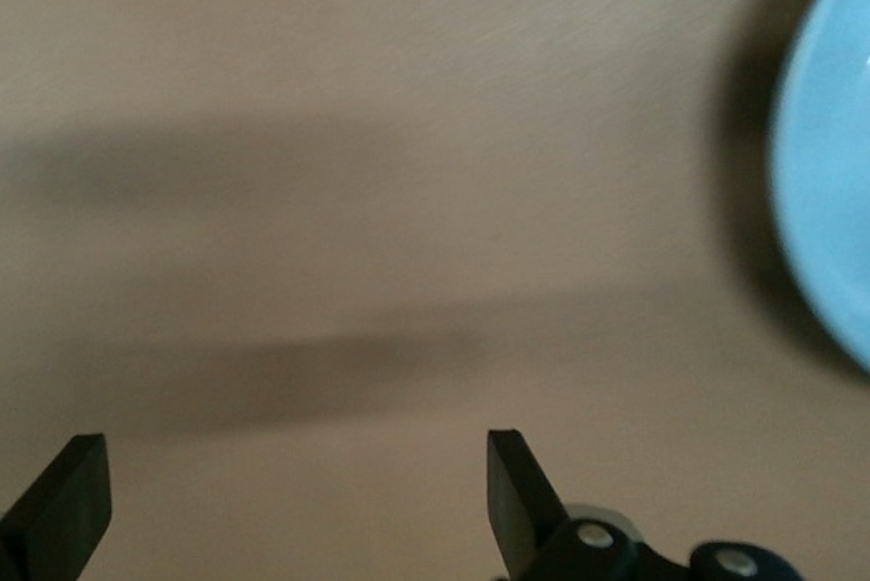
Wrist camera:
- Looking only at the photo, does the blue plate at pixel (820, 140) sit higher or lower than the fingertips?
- Higher
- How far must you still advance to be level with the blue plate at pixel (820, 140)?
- 5.8 cm
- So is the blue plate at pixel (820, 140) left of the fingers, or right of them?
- Right
